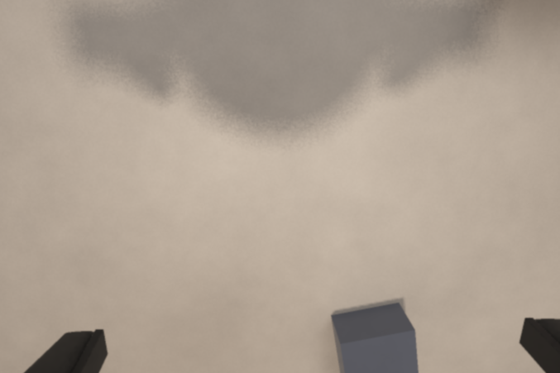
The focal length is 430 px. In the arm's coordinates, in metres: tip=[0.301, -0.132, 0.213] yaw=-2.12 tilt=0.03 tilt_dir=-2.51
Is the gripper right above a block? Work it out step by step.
Block: at (377, 360)
Where the gripper would land: (270, 158)
Gap right in the image ≈ 0.049 m
Gap up in the image ≈ -0.098 m
Image right, in the arm's axes = (cos(yaw), sin(yaw)) = (cos(-2.12), sin(-2.12)) = (-0.522, -0.853)
Image up, in the arm's axes = (-sin(yaw), cos(yaw)) = (0.853, -0.522)
Move = gap right × image right + gap up × image up = 0.049 × (-0.522, -0.853) + (-0.098) × (0.853, -0.522) = (-0.109, 0.009) m
New position = tip + move = (0.301, -0.132) + (-0.109, 0.009) = (0.192, -0.123) m
Distance to move = √((-0.109)² + 0.009²) = 0.109 m
Lined up (within 0.02 m)? 0.109 ≥ 0.02, so no
